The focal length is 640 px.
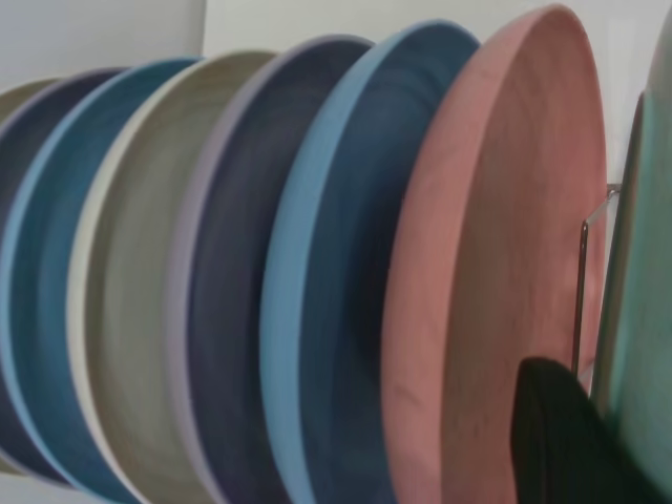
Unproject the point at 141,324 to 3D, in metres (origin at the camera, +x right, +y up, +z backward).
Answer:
(-0.073, -0.024, -0.233)

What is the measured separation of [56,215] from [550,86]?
0.626 ft

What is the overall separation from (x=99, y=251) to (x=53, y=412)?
0.070 m

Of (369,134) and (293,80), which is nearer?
(369,134)

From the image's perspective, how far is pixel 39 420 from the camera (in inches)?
9.14

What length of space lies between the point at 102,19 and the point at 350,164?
354 millimetres

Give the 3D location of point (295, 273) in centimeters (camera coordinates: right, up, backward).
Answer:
(-1.3, -0.4, -16.8)

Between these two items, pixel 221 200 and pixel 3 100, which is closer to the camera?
pixel 221 200

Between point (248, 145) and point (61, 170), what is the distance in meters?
0.077

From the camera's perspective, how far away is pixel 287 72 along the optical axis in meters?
0.216

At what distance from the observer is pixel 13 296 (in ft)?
0.731

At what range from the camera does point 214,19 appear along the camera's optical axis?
42.7 cm

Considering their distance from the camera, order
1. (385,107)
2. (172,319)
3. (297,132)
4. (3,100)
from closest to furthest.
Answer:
(172,319)
(385,107)
(297,132)
(3,100)

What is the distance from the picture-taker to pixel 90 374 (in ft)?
0.684

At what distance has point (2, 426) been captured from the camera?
0.259 meters

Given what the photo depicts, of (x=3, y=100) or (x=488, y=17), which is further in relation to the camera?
(x=488, y=17)

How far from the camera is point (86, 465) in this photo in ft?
0.824

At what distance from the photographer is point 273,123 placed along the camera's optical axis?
0.215 metres

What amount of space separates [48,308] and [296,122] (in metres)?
0.113

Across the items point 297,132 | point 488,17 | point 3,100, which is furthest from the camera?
point 488,17

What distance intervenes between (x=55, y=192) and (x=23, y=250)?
0.023m

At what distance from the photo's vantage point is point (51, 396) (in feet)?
0.779

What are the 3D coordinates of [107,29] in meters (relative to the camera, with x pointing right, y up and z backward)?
(-0.168, 0.164, -0.463)
